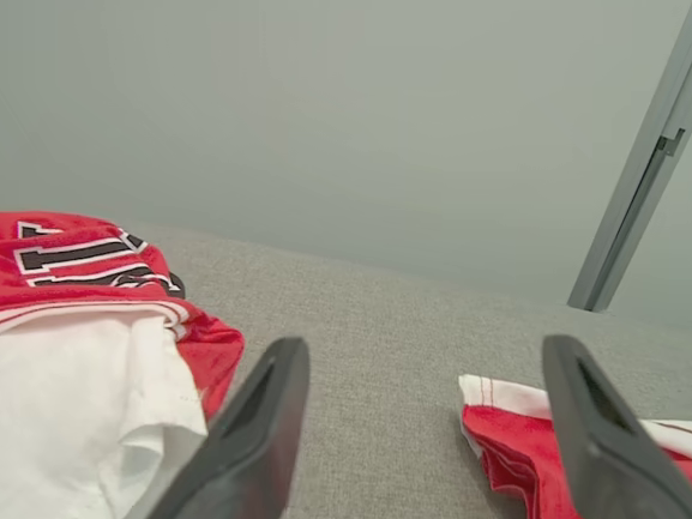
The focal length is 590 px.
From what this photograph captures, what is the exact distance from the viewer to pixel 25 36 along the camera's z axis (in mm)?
689

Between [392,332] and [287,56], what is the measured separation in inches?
16.45

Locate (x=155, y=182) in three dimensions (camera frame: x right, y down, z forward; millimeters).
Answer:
(-220, -88, 744)

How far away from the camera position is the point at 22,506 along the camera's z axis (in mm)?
176

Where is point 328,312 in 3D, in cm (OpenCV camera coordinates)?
(-1.1, 3.4, 38.0)

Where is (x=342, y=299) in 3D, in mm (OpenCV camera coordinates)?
(-2, 27, 402)

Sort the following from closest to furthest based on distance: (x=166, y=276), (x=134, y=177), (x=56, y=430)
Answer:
(x=56, y=430)
(x=166, y=276)
(x=134, y=177)

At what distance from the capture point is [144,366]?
19.2 cm

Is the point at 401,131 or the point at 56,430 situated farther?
the point at 401,131

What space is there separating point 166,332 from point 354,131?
53.0 cm

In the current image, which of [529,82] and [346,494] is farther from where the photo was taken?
[529,82]

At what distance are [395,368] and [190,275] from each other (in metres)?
0.156

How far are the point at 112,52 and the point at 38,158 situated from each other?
0.514ft

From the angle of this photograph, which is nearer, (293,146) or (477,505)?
(477,505)

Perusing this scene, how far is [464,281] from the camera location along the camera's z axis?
768 millimetres

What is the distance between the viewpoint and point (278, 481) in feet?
0.273

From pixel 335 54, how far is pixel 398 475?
529 mm

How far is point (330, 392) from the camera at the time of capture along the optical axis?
300 millimetres

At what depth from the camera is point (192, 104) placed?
2.317 ft

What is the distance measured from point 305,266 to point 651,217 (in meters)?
0.516

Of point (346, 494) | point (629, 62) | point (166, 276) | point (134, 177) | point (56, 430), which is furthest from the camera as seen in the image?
point (134, 177)

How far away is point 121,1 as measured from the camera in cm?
66.8

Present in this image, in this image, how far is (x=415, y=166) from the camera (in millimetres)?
716
